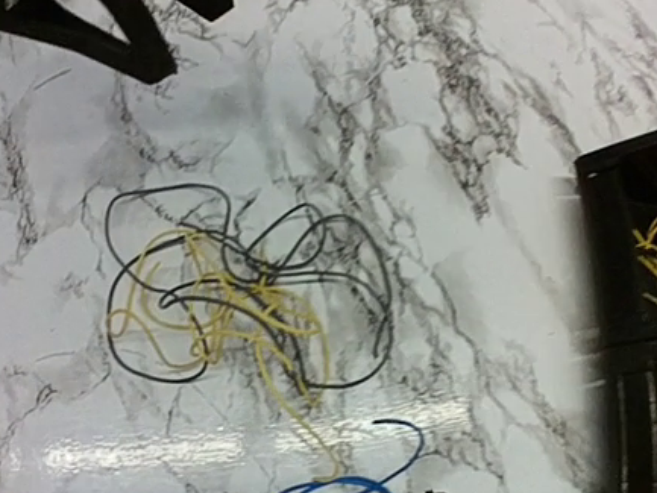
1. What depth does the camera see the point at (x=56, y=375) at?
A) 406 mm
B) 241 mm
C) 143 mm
B
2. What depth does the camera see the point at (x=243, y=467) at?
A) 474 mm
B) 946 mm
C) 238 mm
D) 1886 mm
C
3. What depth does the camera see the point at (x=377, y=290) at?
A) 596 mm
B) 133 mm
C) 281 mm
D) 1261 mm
C
